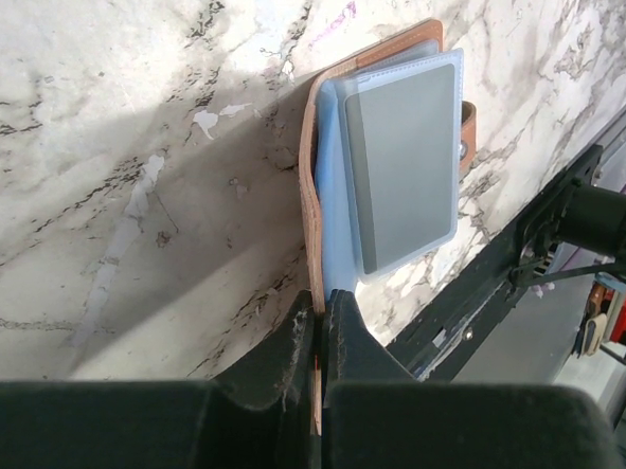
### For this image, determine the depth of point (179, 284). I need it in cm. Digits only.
15.6

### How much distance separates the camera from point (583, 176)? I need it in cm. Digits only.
46.5

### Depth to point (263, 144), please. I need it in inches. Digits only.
6.3

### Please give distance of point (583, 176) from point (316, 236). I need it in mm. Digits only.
434

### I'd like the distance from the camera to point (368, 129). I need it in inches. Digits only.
7.2

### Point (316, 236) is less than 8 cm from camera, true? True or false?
False.

